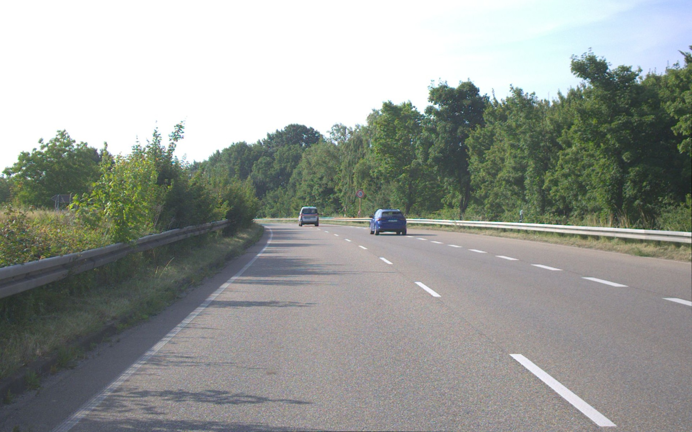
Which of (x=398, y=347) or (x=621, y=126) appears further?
(x=621, y=126)

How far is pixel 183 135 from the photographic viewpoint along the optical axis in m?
30.4

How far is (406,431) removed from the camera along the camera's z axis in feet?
27.9

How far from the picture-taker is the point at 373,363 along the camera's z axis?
12.1 meters

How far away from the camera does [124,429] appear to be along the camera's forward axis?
340 inches

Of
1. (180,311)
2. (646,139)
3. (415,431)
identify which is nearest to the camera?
(415,431)

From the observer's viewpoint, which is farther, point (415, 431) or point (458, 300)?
point (458, 300)

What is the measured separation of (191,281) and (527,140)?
43955mm

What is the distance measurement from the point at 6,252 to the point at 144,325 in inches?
137

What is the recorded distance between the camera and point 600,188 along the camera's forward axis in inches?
2106

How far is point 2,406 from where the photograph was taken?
9.15 meters

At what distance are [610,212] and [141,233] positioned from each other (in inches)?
1540

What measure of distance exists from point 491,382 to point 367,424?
7.16ft

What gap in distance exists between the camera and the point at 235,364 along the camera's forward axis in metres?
12.0

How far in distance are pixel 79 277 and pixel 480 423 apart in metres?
7.72

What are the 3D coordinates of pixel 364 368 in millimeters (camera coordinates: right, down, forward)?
(199, 1489, 11775)

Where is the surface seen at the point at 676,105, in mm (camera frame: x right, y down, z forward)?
(13257, -4197, 49222)

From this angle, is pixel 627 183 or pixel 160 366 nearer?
pixel 160 366

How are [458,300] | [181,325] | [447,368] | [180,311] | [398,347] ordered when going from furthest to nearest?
[458,300]
[180,311]
[181,325]
[398,347]
[447,368]

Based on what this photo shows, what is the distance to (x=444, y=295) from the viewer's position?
69.5 feet

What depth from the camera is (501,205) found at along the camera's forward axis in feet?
252

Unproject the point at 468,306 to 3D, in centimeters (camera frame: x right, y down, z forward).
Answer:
(192, 145, 1905)

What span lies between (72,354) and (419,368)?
3.29 meters
